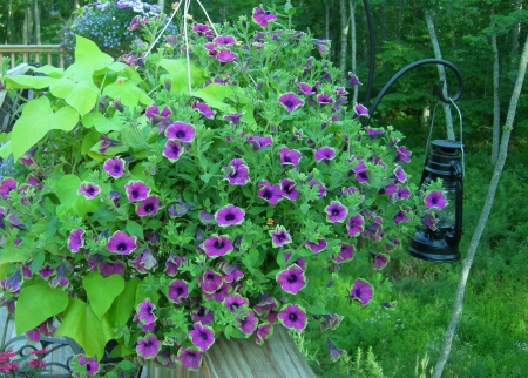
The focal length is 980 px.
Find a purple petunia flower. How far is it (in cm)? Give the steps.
Pixel: (291, 278)
Edge pixels: (276, 277), (306, 281)
Span in the image = √((306 - 276)² + (281 - 277)²) = 30 px
Actual span ≈ 4.8 cm
Distance from the camera = focal length · actual span / span in the image = 980 · 4.8 / 30 = 156.8 cm
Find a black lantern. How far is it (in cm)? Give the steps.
Pixel: (448, 214)
Edge pixels: (435, 261), (449, 140)
Span in the image = √((449 - 435)² + (261 - 140)²) = 122 px
Actual span ≈ 25.0 cm
Distance from the camera = focal length · actual span / span in the image = 980 · 25.0 / 122 = 200.8 cm
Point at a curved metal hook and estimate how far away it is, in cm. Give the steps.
Pixel: (421, 63)
Edge pixels: (376, 98), (461, 74)
Span in the image = √((461 - 376)² + (98 - 74)²) = 88 px
Actual span ≈ 17.9 cm
Distance from the camera = focal length · actual span / span in the image = 980 · 17.9 / 88 = 199.3 cm
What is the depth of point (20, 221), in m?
1.615
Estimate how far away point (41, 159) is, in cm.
174.7
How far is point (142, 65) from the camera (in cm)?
182.8
